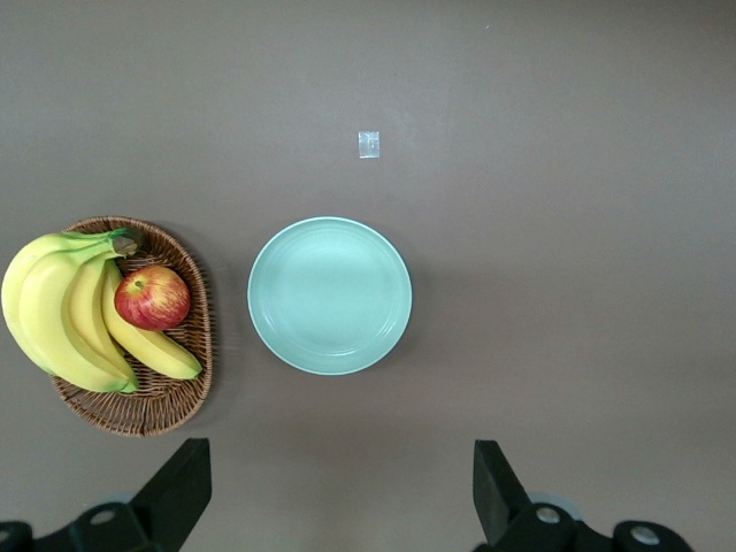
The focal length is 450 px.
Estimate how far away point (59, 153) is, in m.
0.53
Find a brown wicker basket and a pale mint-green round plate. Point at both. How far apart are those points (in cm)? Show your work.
Brown wicker basket: pixel (165, 401), depth ≈ 57.8 cm
Pale mint-green round plate: pixel (328, 284), depth ≈ 55.8 cm
Offset in the image plane ≈ 26.4 cm
Depth offset = 57.8 − 55.8 = 2.0 cm
Total distance = √(offset in the image plane² + depth offset²) = √(26.4² + 2.0²) = 26.5 cm
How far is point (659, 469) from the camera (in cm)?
61.1
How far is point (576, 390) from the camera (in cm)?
58.9
